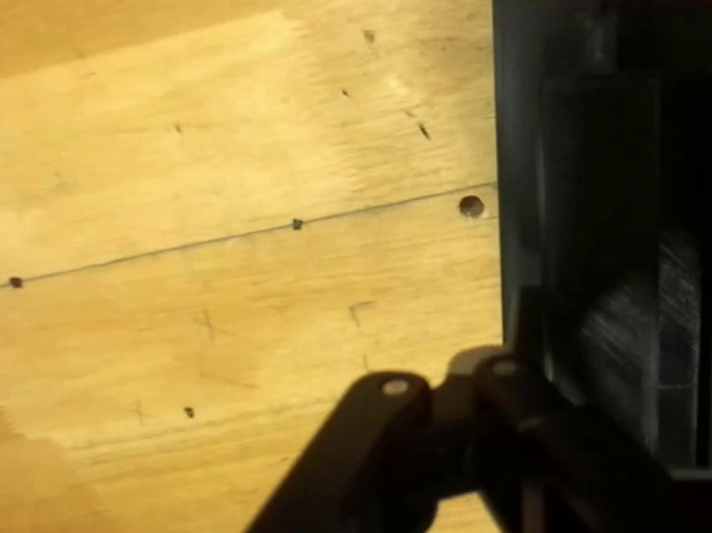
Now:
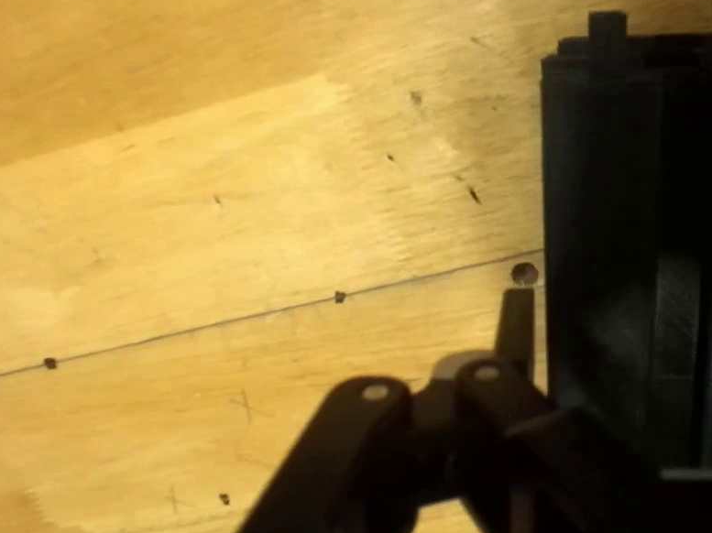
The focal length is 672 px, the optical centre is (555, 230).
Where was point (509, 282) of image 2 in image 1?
[457, 213]
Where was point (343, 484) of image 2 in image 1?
on the gripper
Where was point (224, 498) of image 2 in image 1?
[189, 411]
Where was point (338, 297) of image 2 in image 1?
[295, 224]
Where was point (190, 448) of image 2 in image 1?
[154, 364]
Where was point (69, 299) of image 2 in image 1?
[33, 221]
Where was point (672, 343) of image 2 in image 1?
moved
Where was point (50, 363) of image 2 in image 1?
[16, 282]
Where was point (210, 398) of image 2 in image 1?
[173, 318]
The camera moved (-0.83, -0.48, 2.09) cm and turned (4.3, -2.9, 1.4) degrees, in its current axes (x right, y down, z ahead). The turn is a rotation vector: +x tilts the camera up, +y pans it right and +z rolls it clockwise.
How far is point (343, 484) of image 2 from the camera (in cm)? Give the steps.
Match in image 1: it moves with the camera, so can't triangulate
Depth by eye ≈ 9.0 cm
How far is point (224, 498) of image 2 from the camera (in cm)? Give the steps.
Match in image 1: (189, 411)
Lens distortion: small
With the camera's turn undone = (189, 411) rotated by (-4.3, 2.9, -1.4) degrees = (229, 469)
Disparity in y = 469 - 498 = -29 px
Pixels from centre = 469 - 230 = 239 px
Depth = (focal length * move down - pixels from centre * move ahead) / disparity = (672 * (-0.48) - 239 * 2.09) / (-29) = (-322.56 - 499.51) / (-29) = -822.07 / (-29) = 28.3 cm
